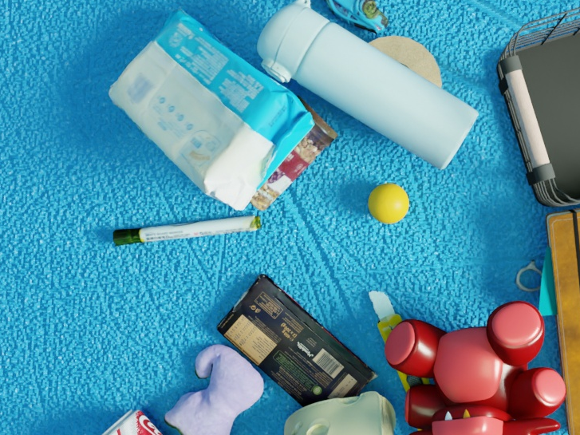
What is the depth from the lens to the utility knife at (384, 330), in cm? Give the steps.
Edge pixels: (372, 290), (417, 384)
Physical size parallel to the image plane ≈ 10.5 cm
Size in pixels = √((417 - 372)² + (384 - 290)²) = 104 px
Focal length ≈ 730 px
Distance = focal length × physical size / size in pixels = 730 × 10.5 / 104 = 73.7 cm
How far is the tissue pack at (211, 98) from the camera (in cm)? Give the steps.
Edge pixels: (140, 51), (277, 168)
Physical size parallel to the image plane ≈ 16.8 cm
Size in pixels = √((277 - 140)² + (168 - 51)²) = 180 px
Distance = focal length × physical size / size in pixels = 730 × 16.8 / 180 = 68.1 cm
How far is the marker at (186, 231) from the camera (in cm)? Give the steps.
Edge pixels: (113, 238), (261, 222)
Physical size parallel to the image plane ≈ 14.9 cm
Size in pixels = √((261 - 113)² + (238 - 222)²) = 149 px
Distance = focal length × physical size / size in pixels = 730 × 14.9 / 149 = 73.0 cm
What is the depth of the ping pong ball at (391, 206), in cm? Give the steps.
Edge pixels: (367, 203), (409, 203)
Physical size parallel to the image plane ≈ 4.1 cm
Size in pixels = 409 - 367 = 42 px
Distance = focal length × physical size / size in pixels = 730 × 4.1 / 42 = 71.3 cm
